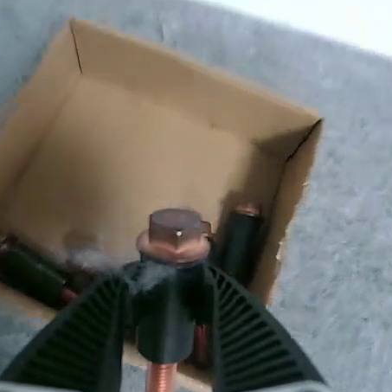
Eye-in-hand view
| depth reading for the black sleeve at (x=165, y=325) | 0.12 m |
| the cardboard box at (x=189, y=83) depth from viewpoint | 0.23 m |
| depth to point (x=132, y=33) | 0.29 m |
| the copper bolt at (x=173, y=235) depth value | 0.11 m |
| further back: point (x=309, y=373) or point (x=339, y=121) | point (x=339, y=121) |
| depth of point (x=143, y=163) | 0.25 m |
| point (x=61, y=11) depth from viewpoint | 0.29 m |
